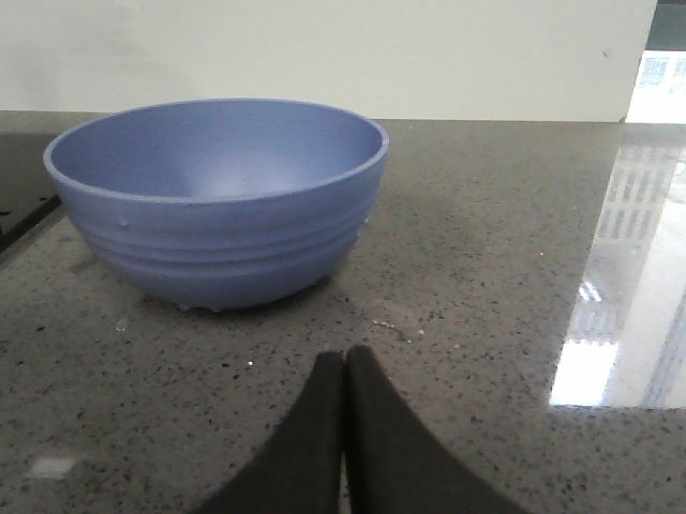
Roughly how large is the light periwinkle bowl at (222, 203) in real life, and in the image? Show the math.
Physical size ~ 12.2 cm
Opposite edges: (70, 217), (377, 191)
Size in pixels = sqrt((377 - 70)**2 + (217 - 191)**2) = 308 px
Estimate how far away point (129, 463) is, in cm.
17.4
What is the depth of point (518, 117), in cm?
54.5
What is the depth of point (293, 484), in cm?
6.7
